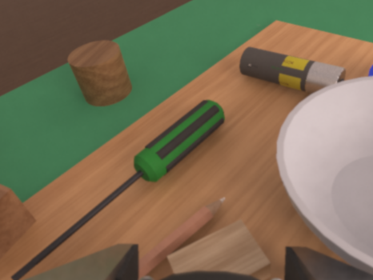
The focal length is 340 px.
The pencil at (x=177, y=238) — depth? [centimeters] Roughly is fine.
16 cm
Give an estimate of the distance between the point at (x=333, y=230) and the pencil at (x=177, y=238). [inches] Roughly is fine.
3 in
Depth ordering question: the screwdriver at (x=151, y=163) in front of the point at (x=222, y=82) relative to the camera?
yes
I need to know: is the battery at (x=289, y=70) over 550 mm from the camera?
no
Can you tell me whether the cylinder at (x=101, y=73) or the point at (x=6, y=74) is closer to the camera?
the cylinder at (x=101, y=73)
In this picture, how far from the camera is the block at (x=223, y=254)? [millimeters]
144 mm
